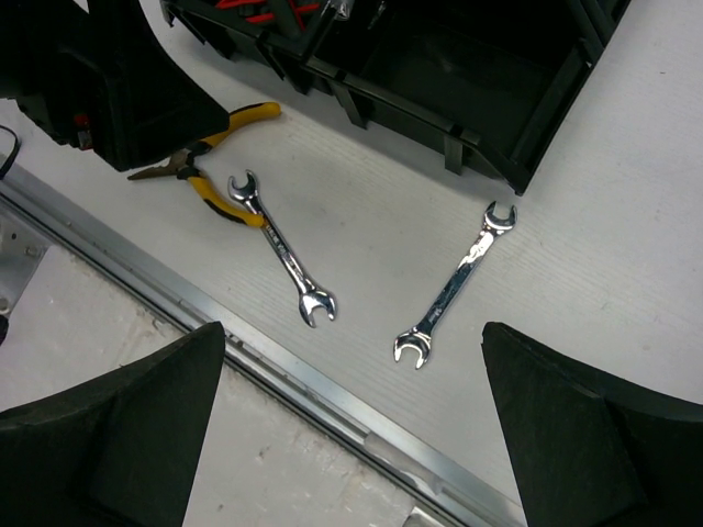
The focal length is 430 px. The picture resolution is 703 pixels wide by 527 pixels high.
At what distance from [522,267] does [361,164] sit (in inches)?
6.02

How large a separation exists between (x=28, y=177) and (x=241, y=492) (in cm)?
37.5

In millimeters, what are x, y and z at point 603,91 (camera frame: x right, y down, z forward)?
(189, -134, 328)

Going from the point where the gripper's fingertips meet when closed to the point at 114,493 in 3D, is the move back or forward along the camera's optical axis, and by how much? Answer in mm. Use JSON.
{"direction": "back", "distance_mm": 66}

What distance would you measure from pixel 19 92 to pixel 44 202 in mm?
267

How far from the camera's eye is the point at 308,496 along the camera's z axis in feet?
1.109

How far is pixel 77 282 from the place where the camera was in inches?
15.89

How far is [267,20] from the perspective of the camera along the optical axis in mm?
371

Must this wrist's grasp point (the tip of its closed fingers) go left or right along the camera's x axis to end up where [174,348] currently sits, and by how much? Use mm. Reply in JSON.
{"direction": "left", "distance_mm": 47}

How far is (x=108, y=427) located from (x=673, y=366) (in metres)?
0.350

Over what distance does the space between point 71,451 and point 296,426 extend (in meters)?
0.293

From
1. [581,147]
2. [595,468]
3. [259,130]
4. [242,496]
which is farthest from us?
[259,130]

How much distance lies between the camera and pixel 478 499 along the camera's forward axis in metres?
0.319

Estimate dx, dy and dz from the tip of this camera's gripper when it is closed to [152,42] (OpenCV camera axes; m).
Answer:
(-0.099, -0.133, 0.061)

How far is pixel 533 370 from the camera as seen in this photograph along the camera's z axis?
10.7 cm

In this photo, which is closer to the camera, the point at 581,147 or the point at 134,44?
the point at 134,44

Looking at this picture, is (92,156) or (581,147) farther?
(92,156)

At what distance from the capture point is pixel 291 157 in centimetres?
37.6

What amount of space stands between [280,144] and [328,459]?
0.266 meters

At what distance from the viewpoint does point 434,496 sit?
1.070ft

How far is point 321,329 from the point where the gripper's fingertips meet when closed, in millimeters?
210

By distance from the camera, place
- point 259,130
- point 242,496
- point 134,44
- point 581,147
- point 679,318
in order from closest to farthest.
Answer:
point 134,44
point 679,318
point 581,147
point 242,496
point 259,130

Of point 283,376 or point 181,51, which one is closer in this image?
point 283,376

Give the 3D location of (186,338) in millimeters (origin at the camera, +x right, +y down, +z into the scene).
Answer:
(-50, 21, 125)

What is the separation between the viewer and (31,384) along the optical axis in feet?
1.327

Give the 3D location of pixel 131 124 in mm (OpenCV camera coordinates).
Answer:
(-115, -72, 218)

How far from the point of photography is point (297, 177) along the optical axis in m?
0.373
